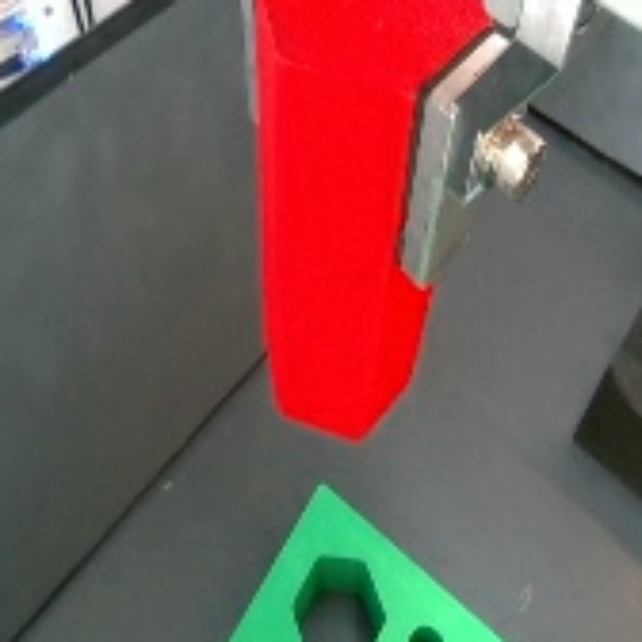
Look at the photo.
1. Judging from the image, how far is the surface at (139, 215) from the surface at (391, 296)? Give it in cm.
That's roughly 32.4 cm.
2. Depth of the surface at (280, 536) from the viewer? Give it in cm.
It's 42.4 cm away.
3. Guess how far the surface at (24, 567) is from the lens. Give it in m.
0.393 m from the camera.
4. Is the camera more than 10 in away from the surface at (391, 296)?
no
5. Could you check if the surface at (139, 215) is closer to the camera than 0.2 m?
no
